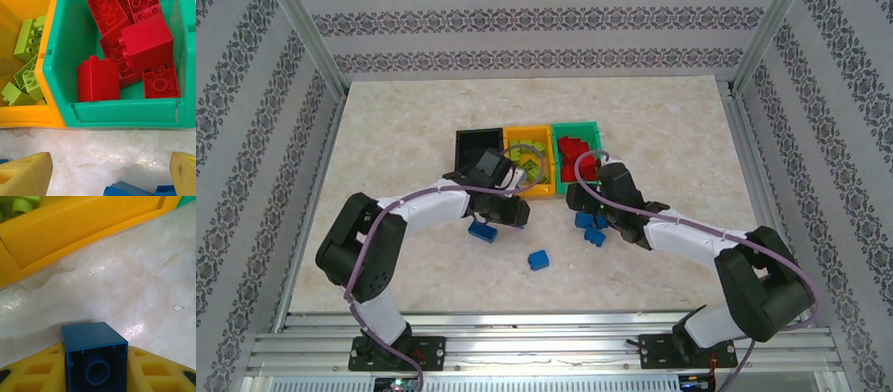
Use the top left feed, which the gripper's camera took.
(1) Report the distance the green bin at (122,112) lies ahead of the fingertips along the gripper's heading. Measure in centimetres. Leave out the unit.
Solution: 5.4
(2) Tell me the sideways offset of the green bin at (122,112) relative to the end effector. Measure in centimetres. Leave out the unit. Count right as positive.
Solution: +1.0
